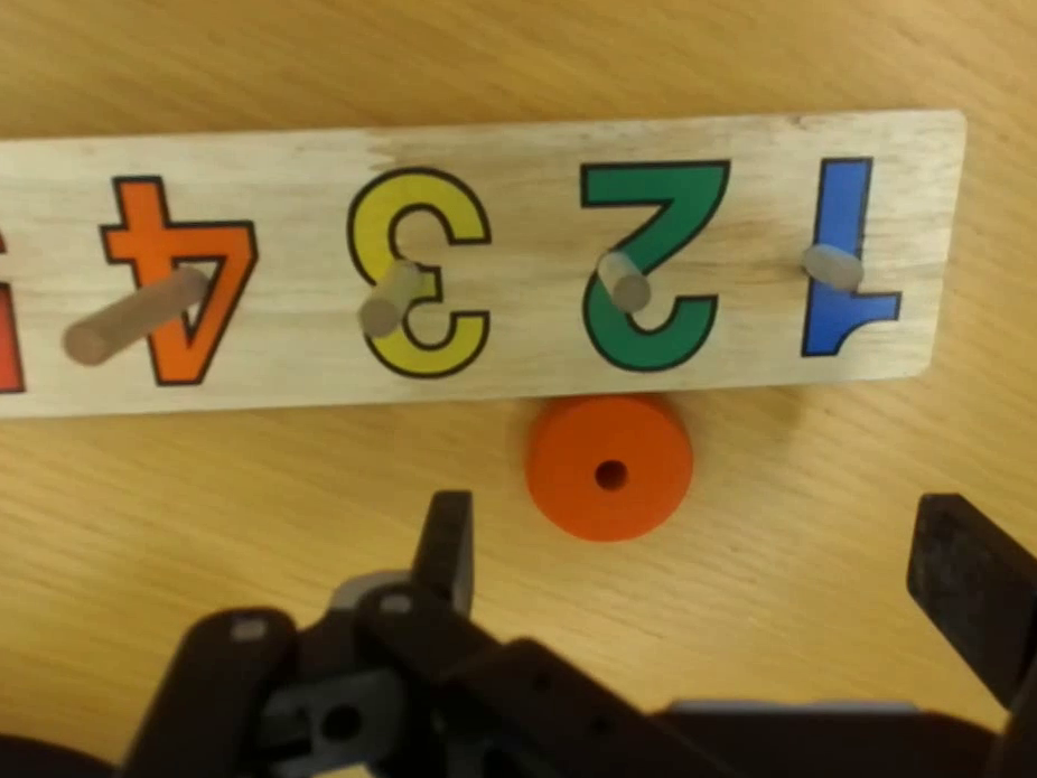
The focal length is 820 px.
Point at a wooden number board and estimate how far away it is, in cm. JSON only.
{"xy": [291, 211], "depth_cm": 15.3}
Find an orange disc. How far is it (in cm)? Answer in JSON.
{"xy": [609, 446], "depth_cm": 17.6}
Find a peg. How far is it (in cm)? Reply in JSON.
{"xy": [127, 320], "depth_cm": 12.7}
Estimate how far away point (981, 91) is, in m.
0.162
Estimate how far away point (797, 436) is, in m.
0.189
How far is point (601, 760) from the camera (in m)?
0.079
